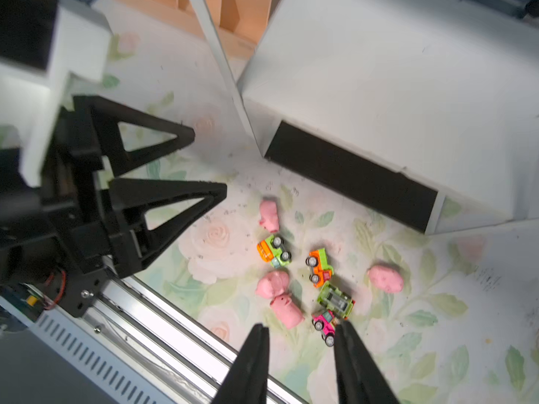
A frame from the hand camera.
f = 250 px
Suppose the pink pig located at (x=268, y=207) is slid to the right in the camera's view while the gripper stays still. Relative to the gripper, is the pink pig moving toward it or away from it? Answer in JSON.

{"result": "toward it"}

A curtain is lowered over the photo from its top edge. Which of the pink toy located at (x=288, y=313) or the pink pig gets covered first? Answer in JSON.

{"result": "the pink pig"}

